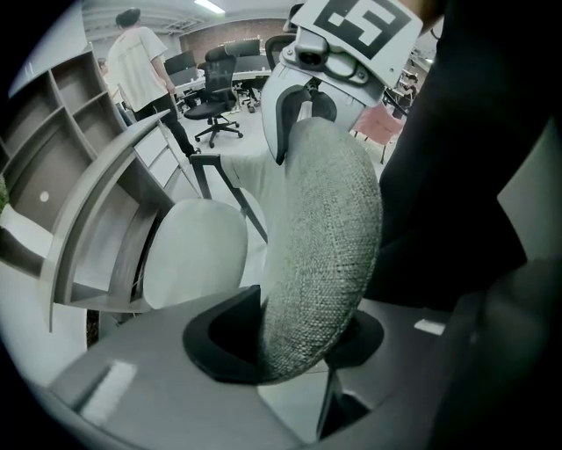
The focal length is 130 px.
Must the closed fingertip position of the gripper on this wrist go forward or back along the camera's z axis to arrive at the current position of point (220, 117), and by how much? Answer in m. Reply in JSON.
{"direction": "forward", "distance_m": 1.305}

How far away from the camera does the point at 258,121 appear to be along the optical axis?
1.850m

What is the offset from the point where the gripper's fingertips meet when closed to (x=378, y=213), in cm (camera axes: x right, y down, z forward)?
(3.8, -5.8, -5.5)

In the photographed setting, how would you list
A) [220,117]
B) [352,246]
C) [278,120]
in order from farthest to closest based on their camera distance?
[220,117]
[278,120]
[352,246]

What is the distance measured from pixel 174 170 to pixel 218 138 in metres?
1.278

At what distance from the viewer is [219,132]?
166.1 cm

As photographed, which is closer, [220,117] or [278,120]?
[278,120]

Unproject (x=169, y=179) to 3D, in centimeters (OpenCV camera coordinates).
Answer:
(-67.4, -26.3, 63.2)

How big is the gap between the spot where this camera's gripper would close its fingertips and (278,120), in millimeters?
166

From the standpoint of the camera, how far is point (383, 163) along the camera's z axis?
1.480m

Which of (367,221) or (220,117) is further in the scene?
(220,117)

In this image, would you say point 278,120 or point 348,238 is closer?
point 348,238

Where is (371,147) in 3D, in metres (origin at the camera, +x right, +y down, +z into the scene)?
(1.396, -1.184, 1.649)

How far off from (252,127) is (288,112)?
2.132m

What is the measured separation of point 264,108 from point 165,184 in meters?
0.818

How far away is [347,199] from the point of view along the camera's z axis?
63mm

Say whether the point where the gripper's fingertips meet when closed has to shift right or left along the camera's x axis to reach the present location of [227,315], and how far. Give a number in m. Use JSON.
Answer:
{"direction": "left", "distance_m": 0.037}

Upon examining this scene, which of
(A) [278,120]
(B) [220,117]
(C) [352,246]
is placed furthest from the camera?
(B) [220,117]

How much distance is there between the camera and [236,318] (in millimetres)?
65

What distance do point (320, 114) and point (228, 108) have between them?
1802 mm

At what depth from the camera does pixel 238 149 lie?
4.716ft

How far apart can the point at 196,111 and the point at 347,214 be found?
2.005 metres

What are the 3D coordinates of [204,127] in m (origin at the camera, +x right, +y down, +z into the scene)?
(-1.311, -1.639, 1.760)

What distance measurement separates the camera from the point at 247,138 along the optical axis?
157.2cm

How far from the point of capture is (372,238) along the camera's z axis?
52 millimetres

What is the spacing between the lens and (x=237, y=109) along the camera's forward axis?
2151 mm

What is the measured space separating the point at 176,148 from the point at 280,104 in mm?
2221
